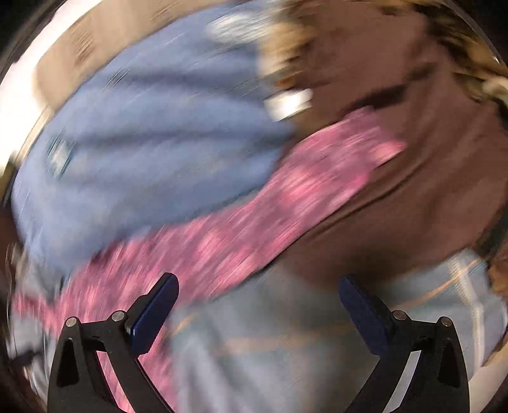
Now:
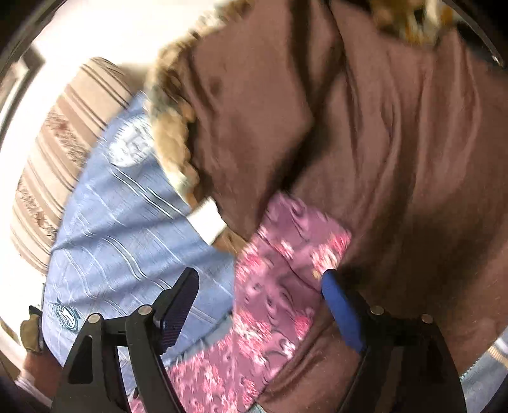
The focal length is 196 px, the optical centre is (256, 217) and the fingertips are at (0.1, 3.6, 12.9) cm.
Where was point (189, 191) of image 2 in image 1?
[285, 78]
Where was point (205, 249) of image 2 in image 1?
[267, 123]
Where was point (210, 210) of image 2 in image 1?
[291, 99]
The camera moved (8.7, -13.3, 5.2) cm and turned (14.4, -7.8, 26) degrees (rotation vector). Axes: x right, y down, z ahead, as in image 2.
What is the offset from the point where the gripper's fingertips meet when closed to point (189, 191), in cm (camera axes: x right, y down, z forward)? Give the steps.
Match in image 1: (285, 78)
Lens distortion: too large to triangulate
Depth by eye ~ 29.6 cm
Right of the camera ~ -10.6 cm
Down from the camera ~ -4.2 cm
Offset = (right, down, depth) - fingertips = (-10.6, -4.2, 29.6) - (0.1, 3.6, 12.9) = (-10.7, -7.8, 16.7) cm
Is that point where the fingertips would close? no
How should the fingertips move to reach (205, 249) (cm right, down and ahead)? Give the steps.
Match in image 1: (267, 123)
Lens distortion: too large to triangulate
Depth by eye ~ 32.6 cm
Right of the camera ~ -8.8 cm
Down from the camera ~ 5.4 cm
Offset = (right, down, depth) - fingertips = (-8.8, 5.4, 32.6) - (0.1, 3.6, 12.9) = (-8.9, 1.8, 19.7) cm
Is that point where the fingertips would close? no
